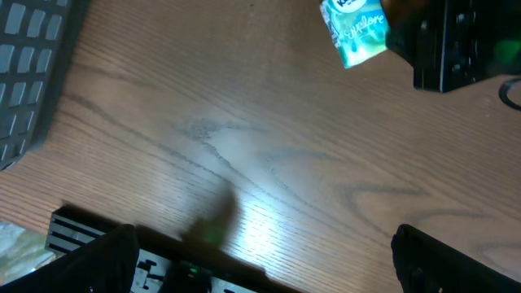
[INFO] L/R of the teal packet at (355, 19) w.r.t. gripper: right
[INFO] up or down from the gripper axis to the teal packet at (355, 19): up
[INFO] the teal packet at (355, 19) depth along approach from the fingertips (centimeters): 22.9
